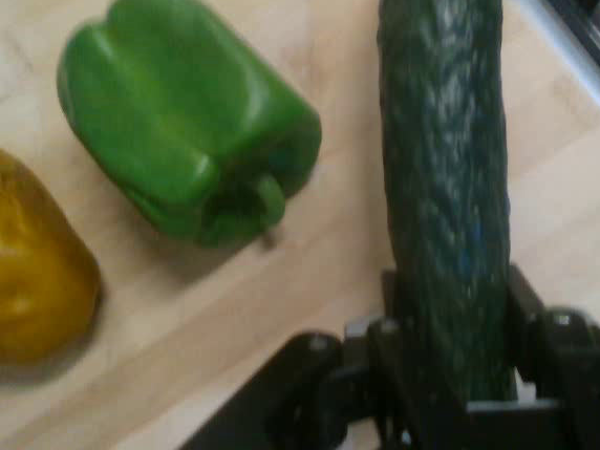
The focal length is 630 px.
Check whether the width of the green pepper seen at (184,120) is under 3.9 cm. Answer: no
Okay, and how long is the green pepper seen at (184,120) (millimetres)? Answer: 89 mm
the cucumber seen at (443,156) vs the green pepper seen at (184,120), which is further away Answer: the green pepper
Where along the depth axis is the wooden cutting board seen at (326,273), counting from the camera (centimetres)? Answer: 24.1 cm
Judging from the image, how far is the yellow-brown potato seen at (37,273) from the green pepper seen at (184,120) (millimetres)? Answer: 72 mm
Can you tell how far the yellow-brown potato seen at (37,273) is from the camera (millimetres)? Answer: 205 mm
